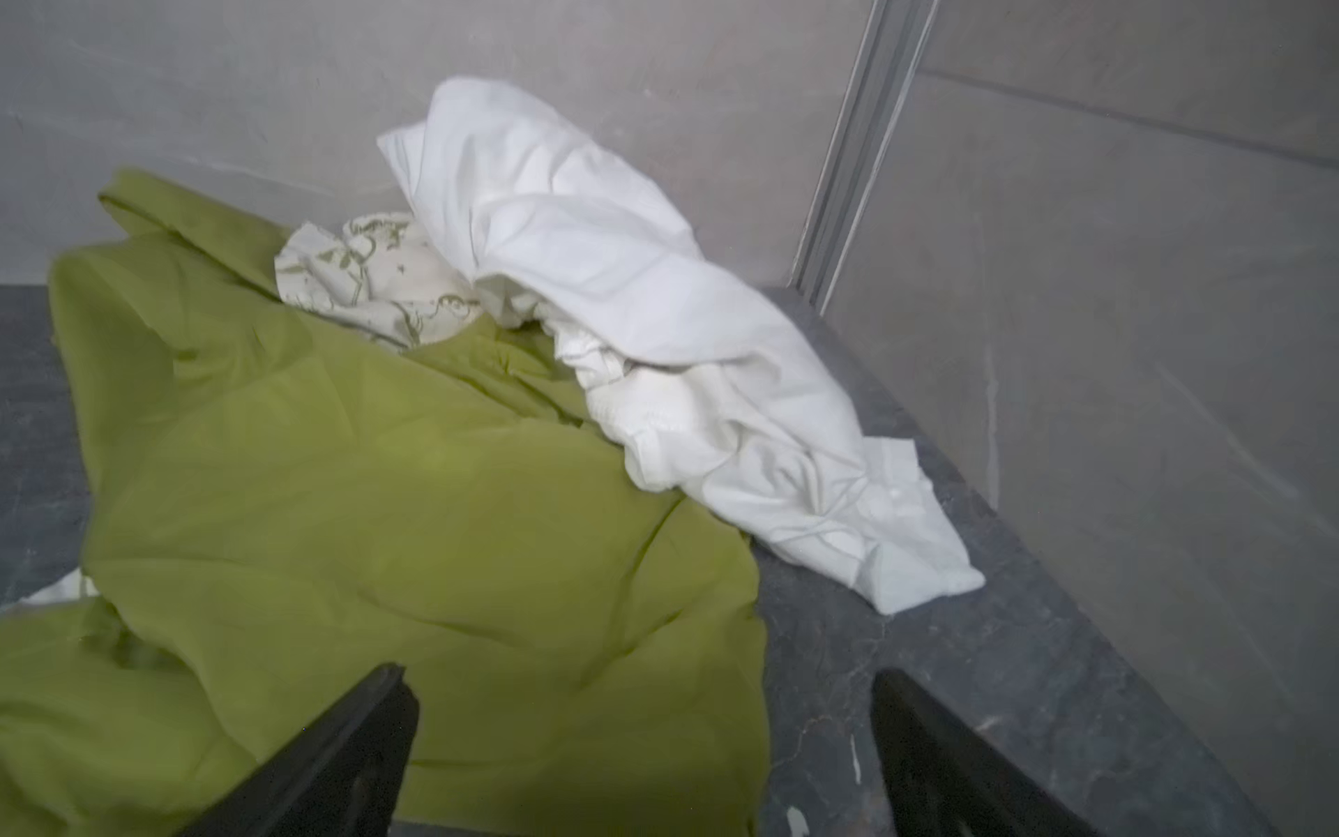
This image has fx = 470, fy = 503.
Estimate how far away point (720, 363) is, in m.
0.203
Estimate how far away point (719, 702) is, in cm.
15.1
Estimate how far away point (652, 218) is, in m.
0.283
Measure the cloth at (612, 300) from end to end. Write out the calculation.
Physical size ≈ 35.1 cm
Edges: (427, 114), (915, 605)
Size in the image = √((915 - 427)² + (605 - 114)²) = 692 px
